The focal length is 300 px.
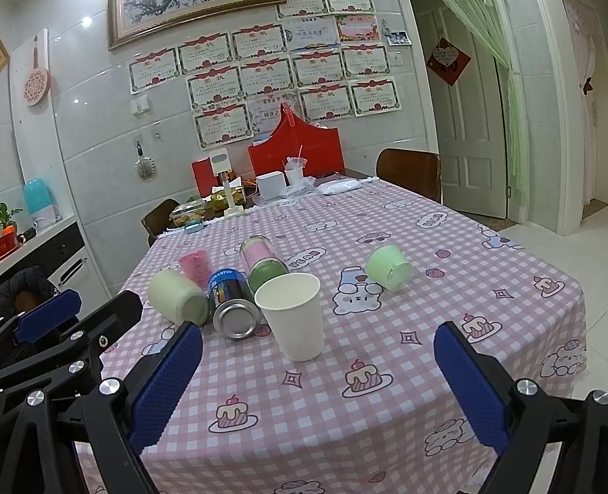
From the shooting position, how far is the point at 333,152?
1345 millimetres

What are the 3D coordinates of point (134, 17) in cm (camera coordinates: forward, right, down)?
(105.9, -91.8, -120.3)

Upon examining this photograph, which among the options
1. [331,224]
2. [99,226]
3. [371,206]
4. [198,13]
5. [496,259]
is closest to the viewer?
[496,259]

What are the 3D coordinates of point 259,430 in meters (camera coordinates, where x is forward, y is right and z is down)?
(0.257, -0.046, 0.181)

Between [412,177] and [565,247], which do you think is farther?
[565,247]

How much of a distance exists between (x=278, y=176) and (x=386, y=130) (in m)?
0.799

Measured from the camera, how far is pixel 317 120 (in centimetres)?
147.6

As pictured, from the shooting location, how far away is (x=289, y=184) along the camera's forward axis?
46.69 inches

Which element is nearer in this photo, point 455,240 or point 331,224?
point 455,240

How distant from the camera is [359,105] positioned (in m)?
1.485

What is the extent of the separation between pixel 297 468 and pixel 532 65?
2509mm

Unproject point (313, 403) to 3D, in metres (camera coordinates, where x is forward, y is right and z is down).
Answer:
(0.278, 0.008, 0.159)

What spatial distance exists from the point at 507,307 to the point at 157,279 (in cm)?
52.9

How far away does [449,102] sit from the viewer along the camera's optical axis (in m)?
2.126

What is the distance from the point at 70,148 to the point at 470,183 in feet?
9.658

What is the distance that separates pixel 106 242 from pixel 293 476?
168.3 cm

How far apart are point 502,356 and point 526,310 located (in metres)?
0.093

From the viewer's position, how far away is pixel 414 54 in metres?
1.417

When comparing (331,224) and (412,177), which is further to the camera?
(412,177)

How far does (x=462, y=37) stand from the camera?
172.4cm

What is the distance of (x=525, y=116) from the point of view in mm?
1651

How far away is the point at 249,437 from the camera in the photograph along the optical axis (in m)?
0.249

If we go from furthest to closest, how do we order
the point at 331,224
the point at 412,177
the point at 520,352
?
the point at 412,177
the point at 331,224
the point at 520,352
